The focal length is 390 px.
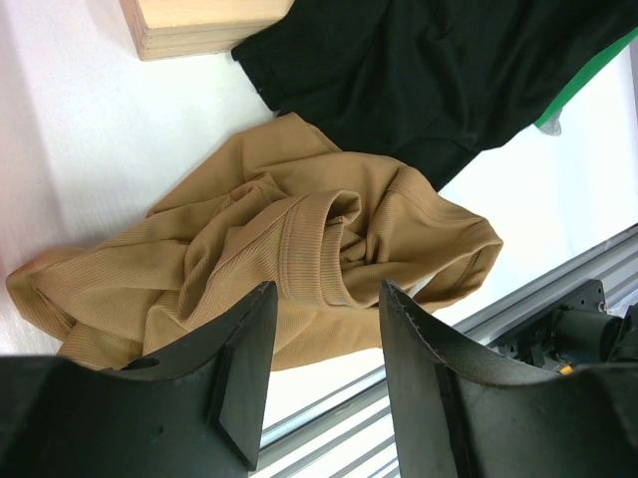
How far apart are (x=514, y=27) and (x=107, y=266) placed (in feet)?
1.228

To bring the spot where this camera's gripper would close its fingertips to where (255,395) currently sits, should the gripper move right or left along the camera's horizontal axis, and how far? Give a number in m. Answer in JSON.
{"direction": "left", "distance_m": 0.020}

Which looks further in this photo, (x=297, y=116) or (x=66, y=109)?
(x=297, y=116)

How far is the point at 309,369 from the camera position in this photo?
0.321 m

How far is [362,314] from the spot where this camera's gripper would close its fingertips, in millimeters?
145

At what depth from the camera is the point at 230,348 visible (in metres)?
0.084

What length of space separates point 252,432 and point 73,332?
0.525 ft

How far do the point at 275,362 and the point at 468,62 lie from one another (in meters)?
0.297

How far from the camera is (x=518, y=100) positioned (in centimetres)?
36.8

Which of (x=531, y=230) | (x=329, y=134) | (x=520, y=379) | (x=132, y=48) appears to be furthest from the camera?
(x=531, y=230)

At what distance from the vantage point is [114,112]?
0.247 metres

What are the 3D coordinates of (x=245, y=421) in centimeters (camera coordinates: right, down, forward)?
(-2.0, 4.6, 9.7)

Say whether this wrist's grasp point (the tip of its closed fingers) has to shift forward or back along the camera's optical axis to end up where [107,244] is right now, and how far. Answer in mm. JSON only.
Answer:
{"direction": "forward", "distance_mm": 65}

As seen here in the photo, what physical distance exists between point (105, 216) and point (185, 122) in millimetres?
82

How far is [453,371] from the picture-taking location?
0.064 m

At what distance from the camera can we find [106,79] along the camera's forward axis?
0.244 m

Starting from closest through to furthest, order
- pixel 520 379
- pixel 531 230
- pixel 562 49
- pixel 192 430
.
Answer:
pixel 520 379 < pixel 192 430 < pixel 562 49 < pixel 531 230

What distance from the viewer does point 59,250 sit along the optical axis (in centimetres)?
20.7

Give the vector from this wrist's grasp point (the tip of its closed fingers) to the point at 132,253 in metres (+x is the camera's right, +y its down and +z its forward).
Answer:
(-0.110, -0.011, 0.071)

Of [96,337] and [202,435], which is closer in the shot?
[202,435]

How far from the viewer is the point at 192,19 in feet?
0.717

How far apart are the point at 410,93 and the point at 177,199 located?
0.198 metres

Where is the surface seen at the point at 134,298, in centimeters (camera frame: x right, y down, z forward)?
(-10.9, 3.4, 22.3)

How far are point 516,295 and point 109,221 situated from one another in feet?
1.369

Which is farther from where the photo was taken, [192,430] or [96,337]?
[96,337]

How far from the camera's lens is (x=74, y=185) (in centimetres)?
23.8

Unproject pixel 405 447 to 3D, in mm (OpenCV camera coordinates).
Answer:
(21, 53, 99)
